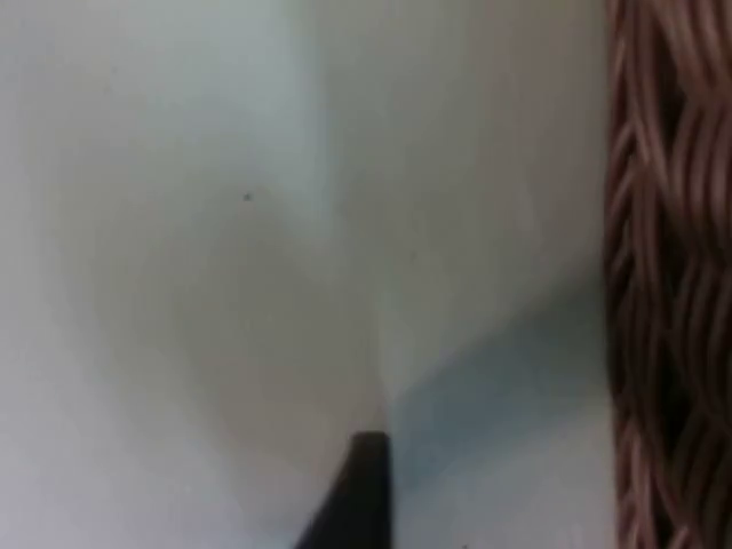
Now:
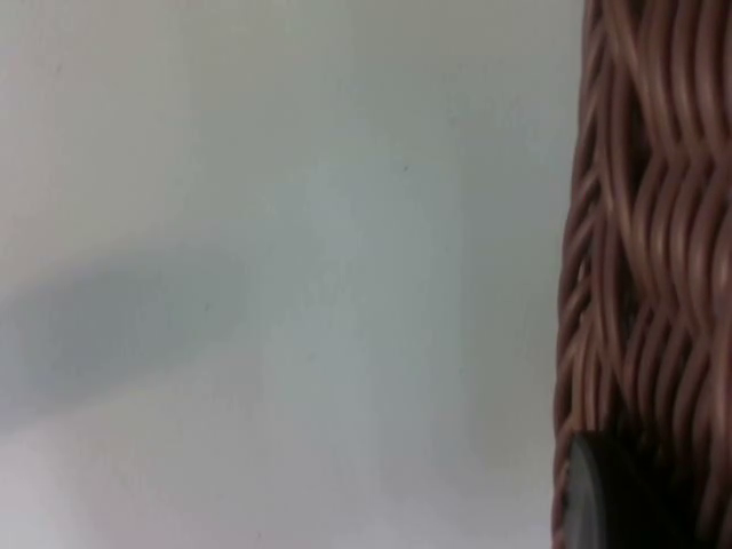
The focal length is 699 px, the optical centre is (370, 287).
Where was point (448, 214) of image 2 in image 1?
out of view
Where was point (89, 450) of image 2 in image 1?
out of view
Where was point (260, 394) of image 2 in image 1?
out of view
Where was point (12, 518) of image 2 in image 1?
out of view
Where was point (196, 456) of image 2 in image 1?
out of view
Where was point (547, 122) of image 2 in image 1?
out of view
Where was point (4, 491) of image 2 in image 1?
out of view
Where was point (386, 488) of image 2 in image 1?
out of view
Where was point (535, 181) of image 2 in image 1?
out of view
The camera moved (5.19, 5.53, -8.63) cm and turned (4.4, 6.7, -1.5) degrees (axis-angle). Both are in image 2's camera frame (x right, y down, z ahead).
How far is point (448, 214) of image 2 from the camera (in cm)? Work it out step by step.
In image 1: out of view, so can't triangulate
Estimated depth ≈ 24.9 cm
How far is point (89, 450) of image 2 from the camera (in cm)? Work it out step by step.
In image 1: out of view, so can't triangulate
Estimated depth ≈ 21.2 cm
